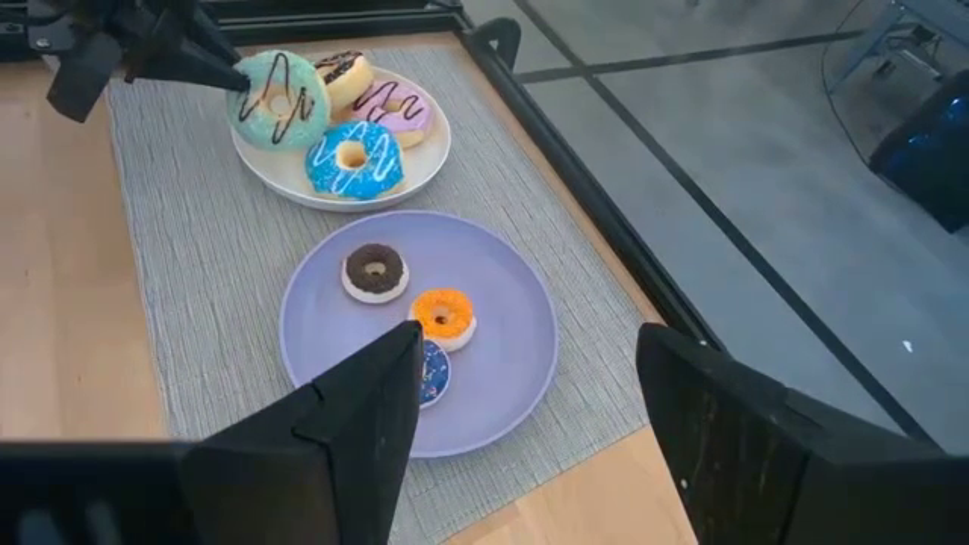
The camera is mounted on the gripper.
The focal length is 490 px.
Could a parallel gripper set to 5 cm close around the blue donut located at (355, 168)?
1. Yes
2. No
2
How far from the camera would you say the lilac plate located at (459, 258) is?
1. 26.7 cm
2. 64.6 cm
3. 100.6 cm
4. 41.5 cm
4
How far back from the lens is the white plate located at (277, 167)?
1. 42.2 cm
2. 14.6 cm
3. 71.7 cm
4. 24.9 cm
1
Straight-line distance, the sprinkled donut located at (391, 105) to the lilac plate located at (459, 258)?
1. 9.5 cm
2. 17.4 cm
2
